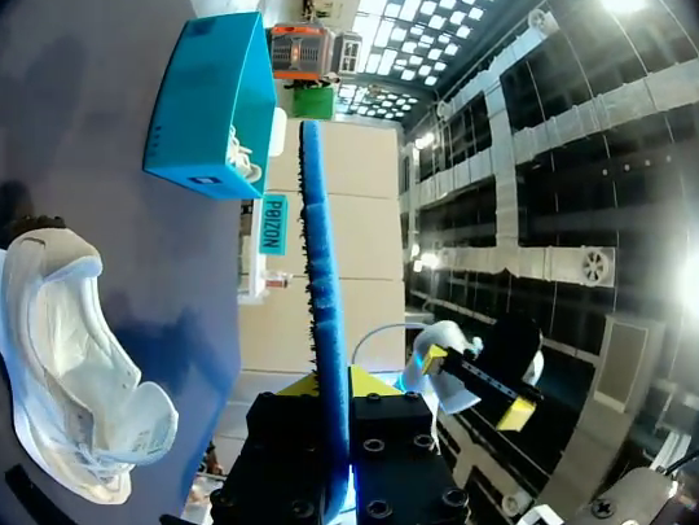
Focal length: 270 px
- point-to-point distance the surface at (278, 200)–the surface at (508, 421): 1.78 metres
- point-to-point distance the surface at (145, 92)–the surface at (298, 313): 2.04 metres
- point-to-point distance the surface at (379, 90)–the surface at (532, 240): 6.19 metres
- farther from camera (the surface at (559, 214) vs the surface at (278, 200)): The surface at (559, 214)
